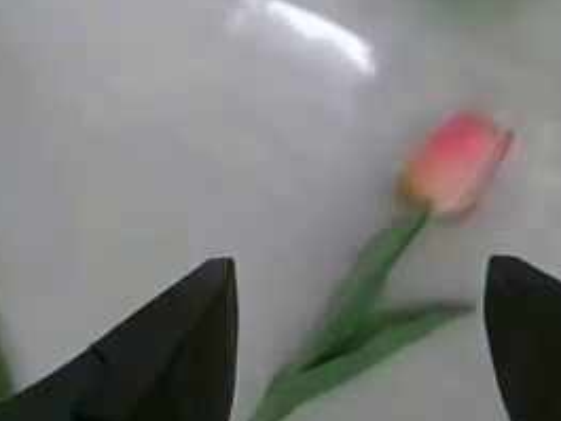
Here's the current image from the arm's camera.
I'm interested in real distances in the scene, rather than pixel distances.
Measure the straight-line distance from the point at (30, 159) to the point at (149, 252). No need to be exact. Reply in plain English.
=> Best guess: 7 cm.
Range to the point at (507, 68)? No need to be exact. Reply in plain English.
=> Around 28 cm.
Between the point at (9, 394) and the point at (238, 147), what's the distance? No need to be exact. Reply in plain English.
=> Roughly 15 cm.
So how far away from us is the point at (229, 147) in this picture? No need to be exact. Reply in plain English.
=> It's about 30 cm away.
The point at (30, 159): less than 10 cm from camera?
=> no
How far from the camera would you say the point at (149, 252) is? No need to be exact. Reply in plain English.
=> Depth: 30 cm.
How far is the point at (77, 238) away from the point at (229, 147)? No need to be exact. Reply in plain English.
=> Estimated: 8 cm.
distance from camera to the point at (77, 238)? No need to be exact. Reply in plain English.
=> Its depth is about 31 cm.
